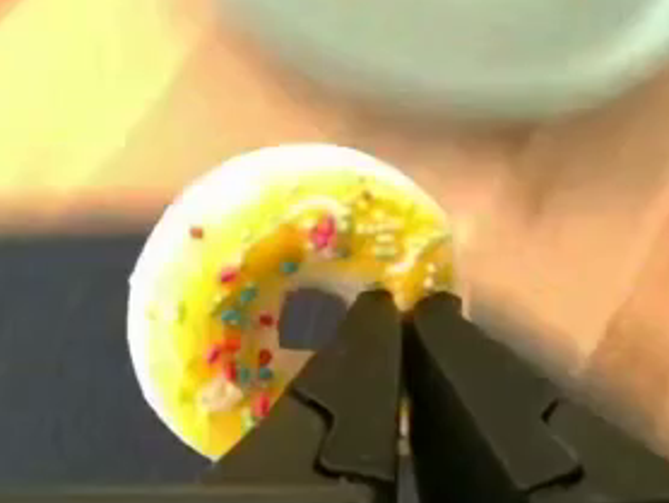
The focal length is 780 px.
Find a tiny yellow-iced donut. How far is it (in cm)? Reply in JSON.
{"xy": [265, 282], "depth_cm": 10.2}
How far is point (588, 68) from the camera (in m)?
0.216
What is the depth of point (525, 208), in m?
0.212
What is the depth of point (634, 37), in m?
0.223
